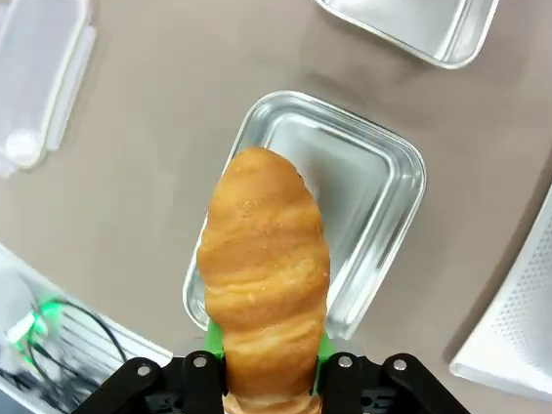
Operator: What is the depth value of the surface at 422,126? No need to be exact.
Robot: 10 in.
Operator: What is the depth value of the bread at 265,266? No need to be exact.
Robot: 4 in.
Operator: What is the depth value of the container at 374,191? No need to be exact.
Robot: 11 in.
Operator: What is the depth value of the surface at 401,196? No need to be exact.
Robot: 10 in.
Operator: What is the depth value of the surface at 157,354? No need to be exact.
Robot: 20 in.
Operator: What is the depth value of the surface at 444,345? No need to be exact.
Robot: 12 in.
